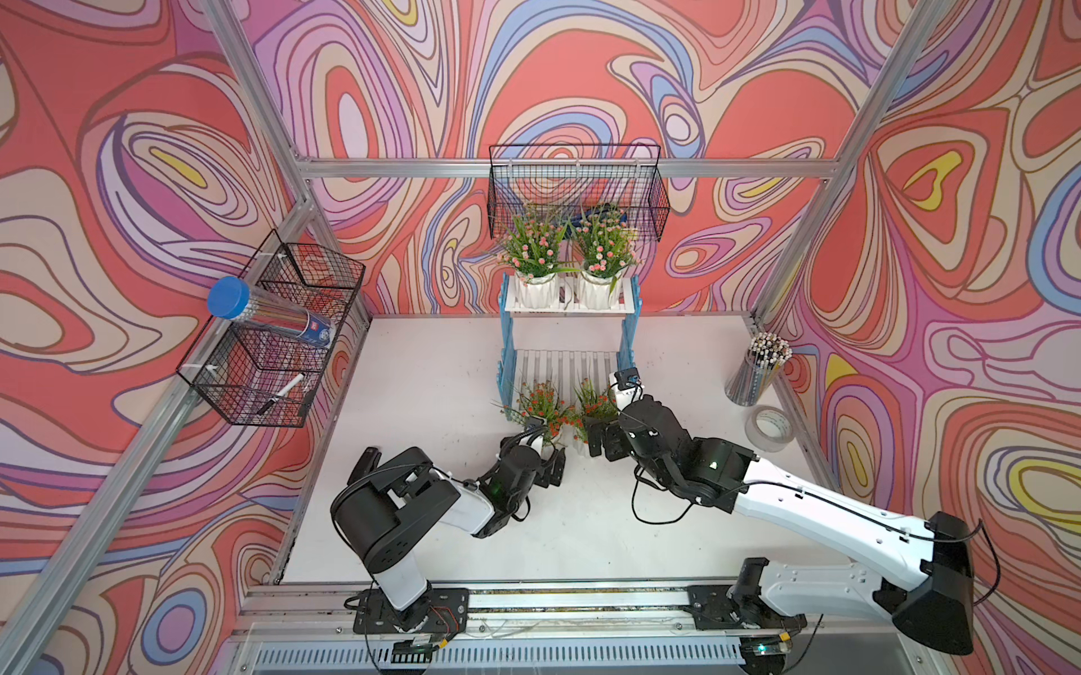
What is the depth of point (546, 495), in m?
0.88
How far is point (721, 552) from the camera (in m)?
0.83
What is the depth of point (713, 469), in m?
0.51
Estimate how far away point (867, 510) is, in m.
0.45
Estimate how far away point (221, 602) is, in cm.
70.8
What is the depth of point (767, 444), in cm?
93.8
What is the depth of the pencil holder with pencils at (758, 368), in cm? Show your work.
Opposite edges: (736, 400), (779, 337)
True size ≈ 18.6 cm
Size in pixels = sqrt((779 - 736)^2 + (400 - 337)^2) = 76 px
Focal length ≈ 410 px
Distance from the camera = focal length * true size / size in pixels = 410 * 18.6 / 76 = 100.3 cm
